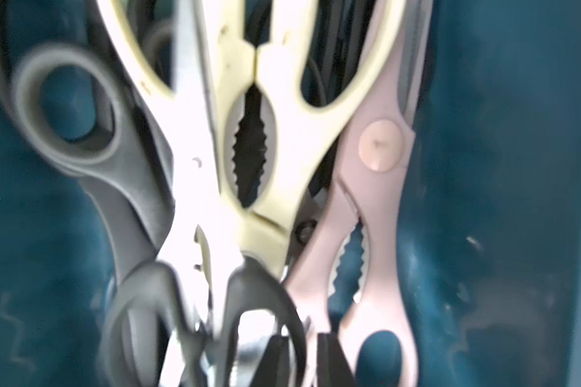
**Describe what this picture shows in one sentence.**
Several pairs of scissors with grey, cream and pink handles lie piled together in a blue container.

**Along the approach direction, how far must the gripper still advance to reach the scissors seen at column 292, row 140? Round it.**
about 0.03 m

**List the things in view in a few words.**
Several scissors, blue container

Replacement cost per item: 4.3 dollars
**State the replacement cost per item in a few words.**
4.3 dollars

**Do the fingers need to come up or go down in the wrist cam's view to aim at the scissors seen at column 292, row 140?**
up

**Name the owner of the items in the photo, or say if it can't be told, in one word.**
Unknown

